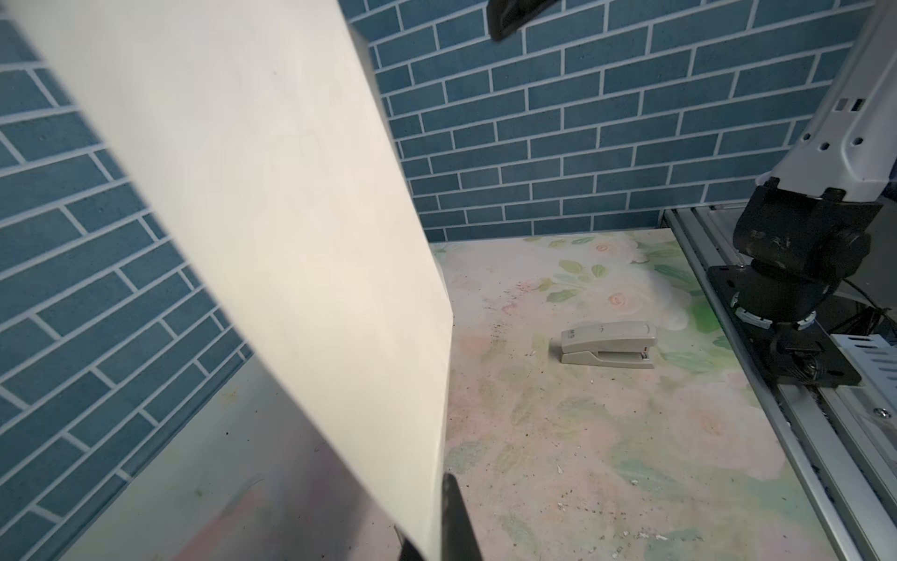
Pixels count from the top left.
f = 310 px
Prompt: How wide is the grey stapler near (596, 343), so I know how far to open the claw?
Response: The physical width of the grey stapler near (596, 343) comes out to 2.0 inches.

